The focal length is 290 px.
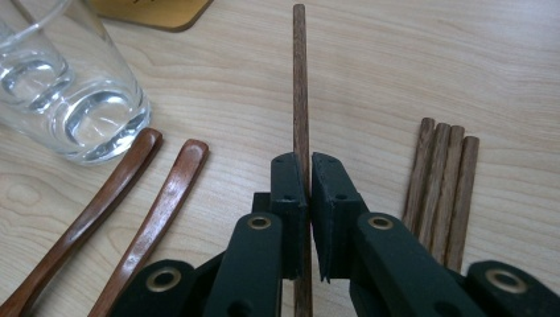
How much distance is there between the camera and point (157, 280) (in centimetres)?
5.6

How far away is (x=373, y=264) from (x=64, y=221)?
0.17m

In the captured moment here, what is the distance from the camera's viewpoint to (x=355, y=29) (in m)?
0.22

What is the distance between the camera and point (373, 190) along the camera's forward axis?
0.500ft

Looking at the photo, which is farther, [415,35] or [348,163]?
[415,35]

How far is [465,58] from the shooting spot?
19.2cm

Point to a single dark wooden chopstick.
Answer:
(300, 79)

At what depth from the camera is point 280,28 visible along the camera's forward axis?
22.6 cm

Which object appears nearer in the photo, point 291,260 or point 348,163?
point 291,260

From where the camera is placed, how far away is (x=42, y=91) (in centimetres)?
12.9

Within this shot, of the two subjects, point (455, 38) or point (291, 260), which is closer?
point (291, 260)

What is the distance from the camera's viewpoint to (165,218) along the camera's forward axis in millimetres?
150

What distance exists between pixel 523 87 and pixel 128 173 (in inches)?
9.60

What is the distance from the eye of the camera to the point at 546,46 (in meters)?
0.19

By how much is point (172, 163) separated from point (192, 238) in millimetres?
50

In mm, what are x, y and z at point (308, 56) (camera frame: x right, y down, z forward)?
(21, -74, 207)

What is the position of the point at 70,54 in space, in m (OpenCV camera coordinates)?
(-0.093, -0.046, 0.126)
